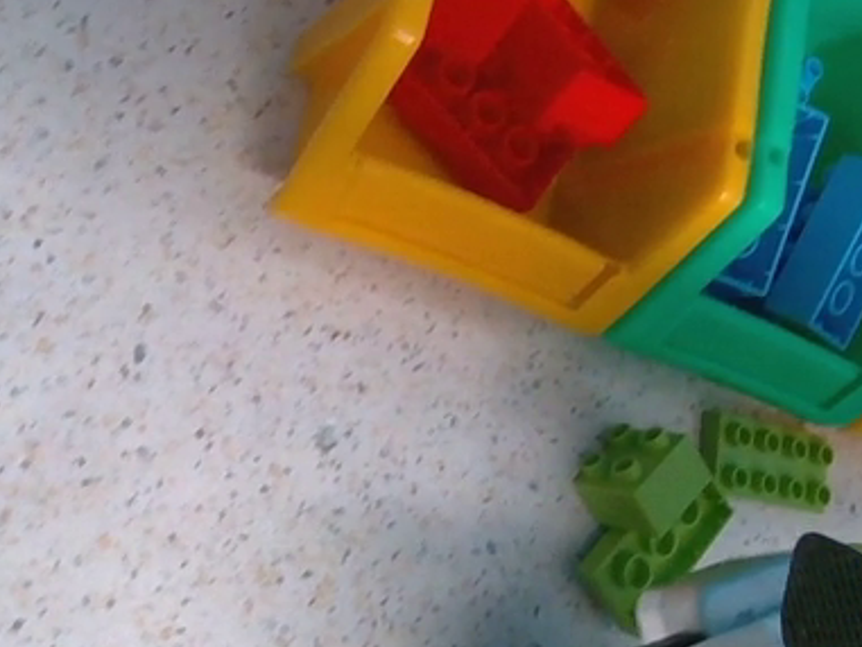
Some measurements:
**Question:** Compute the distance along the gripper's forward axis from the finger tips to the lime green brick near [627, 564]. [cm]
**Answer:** About 15.9 cm.

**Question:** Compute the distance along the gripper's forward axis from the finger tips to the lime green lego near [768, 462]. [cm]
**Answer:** About 20.6 cm.

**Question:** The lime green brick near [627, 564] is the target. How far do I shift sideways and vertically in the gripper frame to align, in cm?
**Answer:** Right: 9.1 cm and down: 15.9 cm.

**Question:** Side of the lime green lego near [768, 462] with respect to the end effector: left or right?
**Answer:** Right.

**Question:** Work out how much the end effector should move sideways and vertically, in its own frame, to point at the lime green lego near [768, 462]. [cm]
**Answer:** Right: 15.8 cm and down: 15.3 cm.

